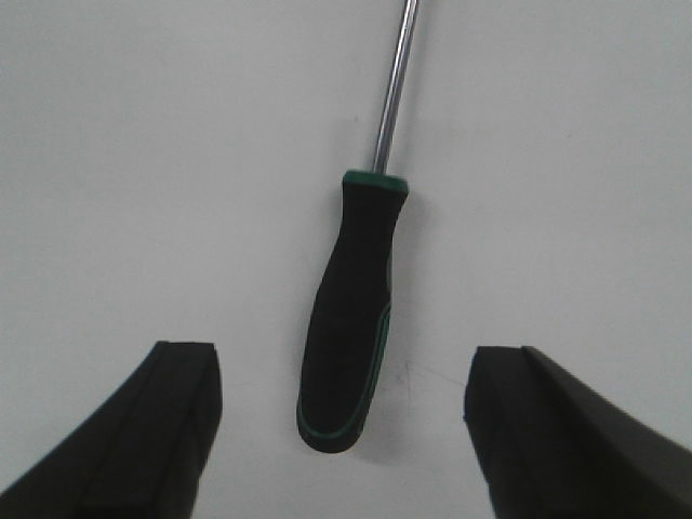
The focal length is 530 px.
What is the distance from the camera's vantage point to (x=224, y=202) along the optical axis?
0.760 ft

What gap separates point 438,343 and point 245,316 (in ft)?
0.272

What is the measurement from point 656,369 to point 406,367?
0.309 ft

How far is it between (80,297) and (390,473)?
0.521ft

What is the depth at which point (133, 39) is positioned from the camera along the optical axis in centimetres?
23.6

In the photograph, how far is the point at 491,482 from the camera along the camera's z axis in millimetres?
100

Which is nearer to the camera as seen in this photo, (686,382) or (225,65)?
(686,382)

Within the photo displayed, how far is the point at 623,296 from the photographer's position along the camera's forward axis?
20.4 cm

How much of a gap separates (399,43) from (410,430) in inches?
6.18

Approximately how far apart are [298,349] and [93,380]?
0.099 meters

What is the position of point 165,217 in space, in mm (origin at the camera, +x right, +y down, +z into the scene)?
(-79, -11, 237)

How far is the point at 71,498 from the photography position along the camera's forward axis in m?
0.068

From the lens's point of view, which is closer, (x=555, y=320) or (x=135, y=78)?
(x=555, y=320)

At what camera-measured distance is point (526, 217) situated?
20.8cm

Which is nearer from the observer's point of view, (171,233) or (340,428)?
(340,428)

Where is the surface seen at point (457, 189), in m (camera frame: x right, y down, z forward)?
(0.045, -0.021, 0.213)

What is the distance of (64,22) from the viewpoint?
0.242 m

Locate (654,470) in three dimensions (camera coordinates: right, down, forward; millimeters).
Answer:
(39, 29, 68)

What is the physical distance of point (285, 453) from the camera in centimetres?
23.3

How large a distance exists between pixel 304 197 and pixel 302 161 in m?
0.015

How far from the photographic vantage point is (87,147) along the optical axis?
0.242 metres
